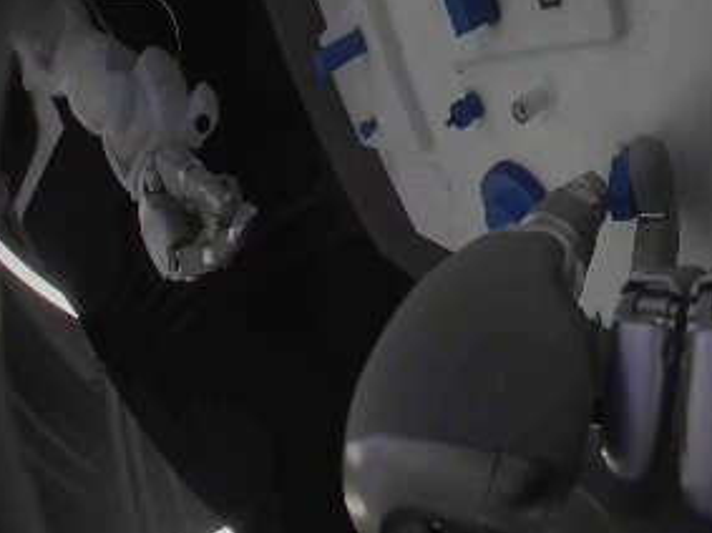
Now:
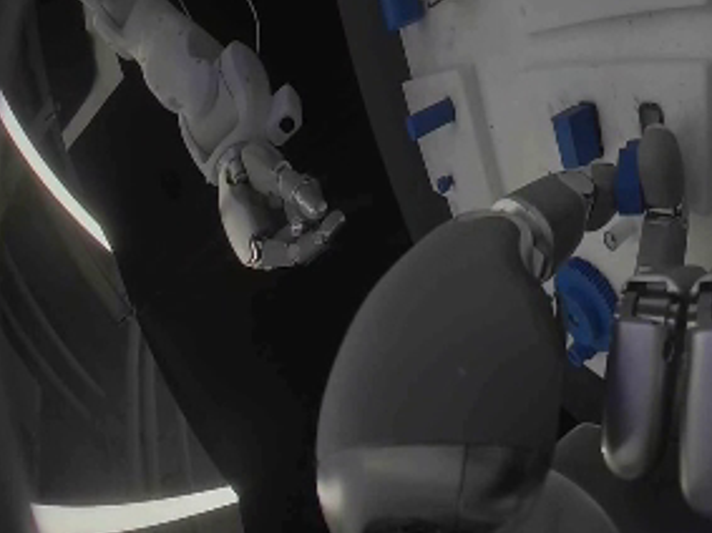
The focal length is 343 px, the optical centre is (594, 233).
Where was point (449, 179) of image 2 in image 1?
[371, 123]
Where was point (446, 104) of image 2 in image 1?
[355, 34]
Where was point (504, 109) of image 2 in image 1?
[409, 17]
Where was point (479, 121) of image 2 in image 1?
[388, 43]
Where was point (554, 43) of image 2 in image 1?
out of view
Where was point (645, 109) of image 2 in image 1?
out of view
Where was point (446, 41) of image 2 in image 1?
out of view
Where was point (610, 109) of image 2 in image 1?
out of view
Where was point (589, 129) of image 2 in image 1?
out of view
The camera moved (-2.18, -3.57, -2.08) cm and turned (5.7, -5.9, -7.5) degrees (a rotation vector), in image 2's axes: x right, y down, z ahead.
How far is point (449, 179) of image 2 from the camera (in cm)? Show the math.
Same point in image 1: (371, 123)
Lens distortion: too large to triangulate
Estimated depth ≈ 31.0 cm
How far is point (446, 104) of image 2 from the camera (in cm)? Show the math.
Same point in image 1: (355, 34)
Lens distortion: too large to triangulate
Estimated depth ≈ 24.6 cm
